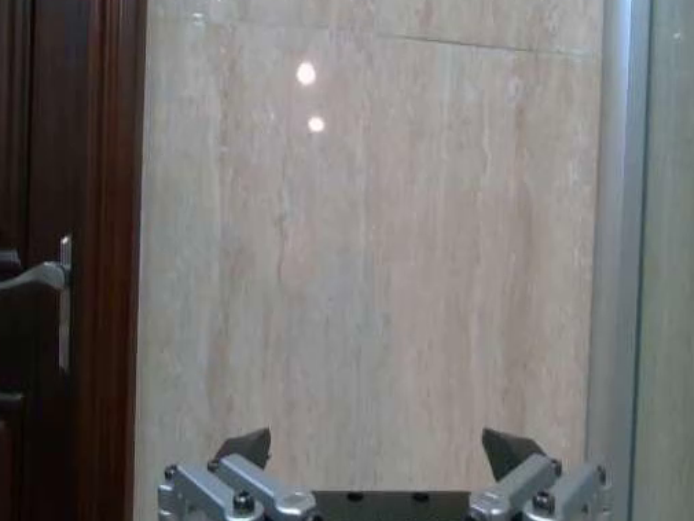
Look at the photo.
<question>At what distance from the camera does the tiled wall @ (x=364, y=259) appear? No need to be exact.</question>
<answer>50 centimeters</answer>
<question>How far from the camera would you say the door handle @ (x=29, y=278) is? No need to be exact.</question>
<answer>54 centimeters</answer>
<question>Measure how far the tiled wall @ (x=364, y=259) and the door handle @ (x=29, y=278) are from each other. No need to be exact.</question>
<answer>40 centimeters</answer>
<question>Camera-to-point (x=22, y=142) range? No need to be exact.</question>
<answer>59 centimeters</answer>
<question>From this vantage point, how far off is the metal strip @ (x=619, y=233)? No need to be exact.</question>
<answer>47 centimeters</answer>
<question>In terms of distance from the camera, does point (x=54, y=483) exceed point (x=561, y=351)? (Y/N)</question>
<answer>Y</answer>
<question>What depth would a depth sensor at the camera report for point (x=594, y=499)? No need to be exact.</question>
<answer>15 centimeters</answer>
